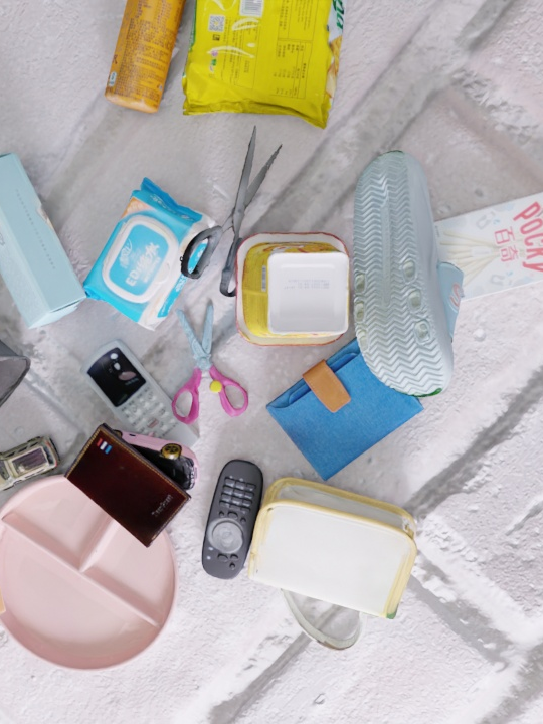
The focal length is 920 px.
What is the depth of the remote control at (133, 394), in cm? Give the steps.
Edges: (104, 345), (190, 447)
True span across the view ≈ 14.6 cm
Span in the image = √((190 - 104)² + (447 - 345)²) = 133 px
Distance from the camera = focal length × true span / span in the image = 920 × 14.6 / 133 = 101.0 cm
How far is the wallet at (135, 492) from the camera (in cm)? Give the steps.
Edges: (83, 447), (170, 522)
True span across the view ≈ 12.1 cm
Span in the image = √((170 - 83)² + (522 - 447)²) = 115 px
Distance from the camera = focal length × true span / span in the image = 920 × 12.1 / 115 = 96.8 cm
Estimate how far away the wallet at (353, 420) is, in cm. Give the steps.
Edges: (317, 474), (419, 399)
True span across the view ≈ 13.1 cm
Span in the image = √((419 - 317)² + (474 - 399)²) = 127 px
Distance from the camera = focal length × true span / span in the image = 920 × 13.1 / 127 = 94.9 cm
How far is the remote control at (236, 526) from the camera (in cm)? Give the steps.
Edges: (247, 460), (217, 578)
True span across the view ≈ 13.2 cm
Span in the image = √((247 - 217)² + (578 - 460)²) = 122 px
Distance from the camera = focal length × true span / span in the image = 920 × 13.2 / 122 = 99.5 cm
